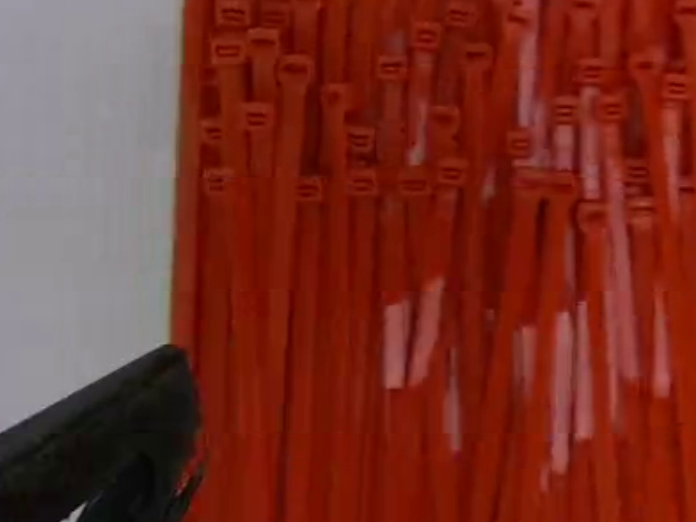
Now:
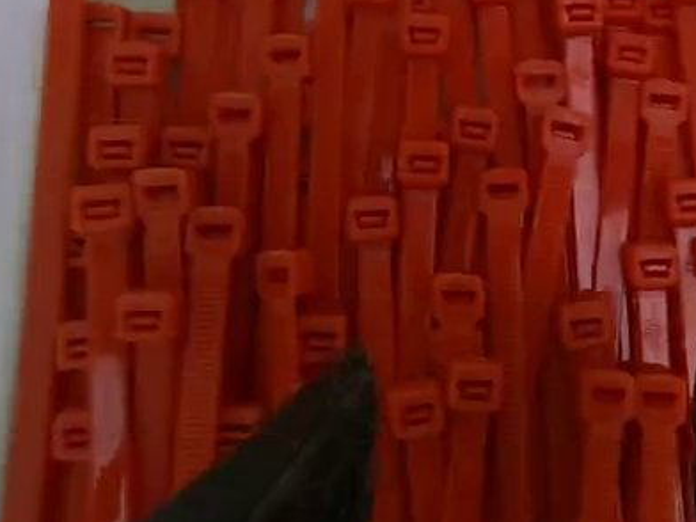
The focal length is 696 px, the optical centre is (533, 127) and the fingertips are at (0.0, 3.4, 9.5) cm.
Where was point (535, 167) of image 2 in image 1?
[496, 42]
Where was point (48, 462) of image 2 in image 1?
[201, 195]
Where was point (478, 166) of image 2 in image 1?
[460, 39]
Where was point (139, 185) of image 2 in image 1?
[249, 38]
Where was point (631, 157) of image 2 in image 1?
[558, 39]
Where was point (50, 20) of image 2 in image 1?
out of view
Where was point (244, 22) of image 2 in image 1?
out of view
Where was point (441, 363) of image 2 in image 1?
[431, 156]
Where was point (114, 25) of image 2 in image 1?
out of view
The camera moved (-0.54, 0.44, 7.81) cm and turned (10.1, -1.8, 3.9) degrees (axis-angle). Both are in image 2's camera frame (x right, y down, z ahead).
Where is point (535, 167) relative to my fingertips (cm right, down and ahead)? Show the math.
Same point in image 1: (496, 42)
Lens distortion: small
Corrected for the turn = (496, 42) rotated by (-10.1, 1.8, -3.9) degrees = (517, 167)
Parallax in x = 517 − 535 = -18 px
Pixels from centre = 517 − 533 = -16 px
Depth = (focal length × move right − pixels from centre × move ahead) / parallax = (696 × (-0.54) − (-16) × 7.81) / (-18) = (-375.84 − (-124.96)) / (-18) = -250.88 / (-18) = 13.9 cm
Right of the camera = (x − centre x) × depth / focal length = (535 − 533) × 13.9 / 696 = 0.0 cm
Down from the camera = (y − centre y) × depth / focal length = (167 − 127) × 13.9 / 696 = 0.8 cm
From the fingertips = (right, down, depth) − fingertips = (0.0, 0.8, 13.9) − (0.0, 3.4, 9.5) = (0.0, -2.6, 4.4) cm
Between the fingers? no
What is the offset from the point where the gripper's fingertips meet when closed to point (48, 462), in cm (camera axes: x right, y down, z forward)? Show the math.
Same point in image 1: (201, 195)
Lens distortion: small
Corrected for the turn = (201, 195) rotated by (-10.1, 1.8, -3.9) degrees = (226, 343)
Parallax in x = 226 − 48 = 178 px
Pixels from centre = 226 − 533 = -307 px
Depth = (focal length × move right − pixels from centre × move ahead) / parallax = (696 × (-0.54) − (-307) × 7.81) / 178 = (-375.84 − (-2397.67)) / 178 = 2021.83 / 178 = 11.4 cm
Right of the camera = (x − centre x) × depth / focal length = (48 − 533) × 11.4 / 696 = -7.9 cm
Down from the camera = (y − centre y) × depth / focal length = (462 − 127) × 11.4 / 696 = 5.5 cm
From the fingertips = (right, down, depth) − fingertips = (-7.9, 5.5, 11.4) − (0.0, 3.4, 9.5) = (-7.9, 2.1, 1.9) cm
Between the fingers? no
